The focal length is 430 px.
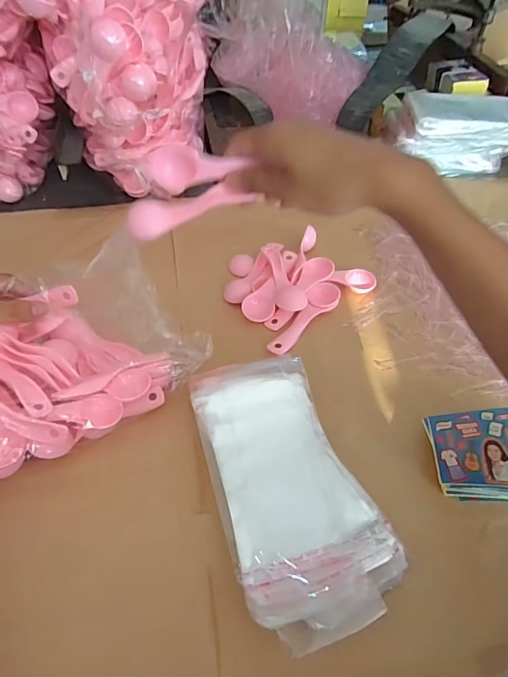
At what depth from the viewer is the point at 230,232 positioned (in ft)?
1.955

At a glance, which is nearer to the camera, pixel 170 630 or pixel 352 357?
pixel 170 630

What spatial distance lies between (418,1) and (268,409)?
0.888 meters

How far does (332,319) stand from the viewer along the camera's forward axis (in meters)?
0.475

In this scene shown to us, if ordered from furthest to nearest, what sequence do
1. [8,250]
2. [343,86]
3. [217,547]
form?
[343,86] > [8,250] > [217,547]

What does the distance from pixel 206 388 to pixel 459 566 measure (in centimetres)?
24.0

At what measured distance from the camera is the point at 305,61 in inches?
23.73

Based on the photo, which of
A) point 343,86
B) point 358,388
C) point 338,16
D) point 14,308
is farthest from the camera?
point 338,16

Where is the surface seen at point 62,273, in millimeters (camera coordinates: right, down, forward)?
(-169, -58, 377)

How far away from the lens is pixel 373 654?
288 millimetres

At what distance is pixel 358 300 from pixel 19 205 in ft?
1.633

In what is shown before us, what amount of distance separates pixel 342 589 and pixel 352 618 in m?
0.017

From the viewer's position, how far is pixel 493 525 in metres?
0.340

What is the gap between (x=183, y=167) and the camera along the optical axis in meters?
0.331

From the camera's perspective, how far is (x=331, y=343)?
1.494 ft

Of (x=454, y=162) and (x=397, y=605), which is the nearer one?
(x=397, y=605)

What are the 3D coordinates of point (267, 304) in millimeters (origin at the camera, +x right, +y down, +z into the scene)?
(15, -38, 475)

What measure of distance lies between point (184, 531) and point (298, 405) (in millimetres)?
138

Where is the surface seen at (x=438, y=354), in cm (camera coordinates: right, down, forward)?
(19.2, 1.6, 44.4)

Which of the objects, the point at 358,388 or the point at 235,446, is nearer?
the point at 235,446

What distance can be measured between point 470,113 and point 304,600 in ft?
2.282

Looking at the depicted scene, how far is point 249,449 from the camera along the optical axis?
346 millimetres

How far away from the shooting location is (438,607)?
0.303m
